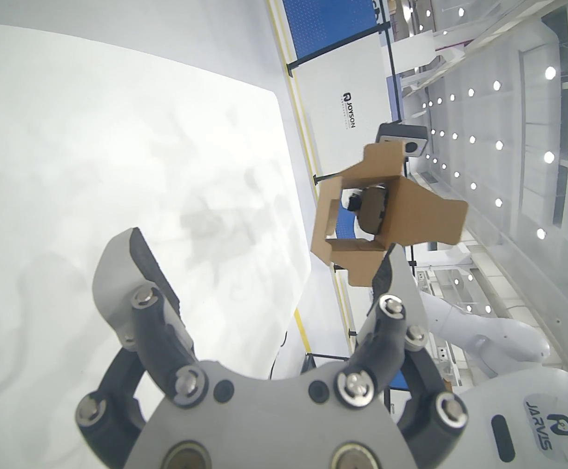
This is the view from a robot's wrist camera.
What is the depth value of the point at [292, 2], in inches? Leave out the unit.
94.9
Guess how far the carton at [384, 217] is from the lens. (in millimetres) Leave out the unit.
253
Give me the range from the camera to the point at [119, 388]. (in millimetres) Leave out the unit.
65
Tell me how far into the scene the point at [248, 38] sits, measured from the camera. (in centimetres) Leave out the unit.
184.5
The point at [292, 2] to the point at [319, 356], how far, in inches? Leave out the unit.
153.6
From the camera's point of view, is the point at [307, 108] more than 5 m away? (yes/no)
No
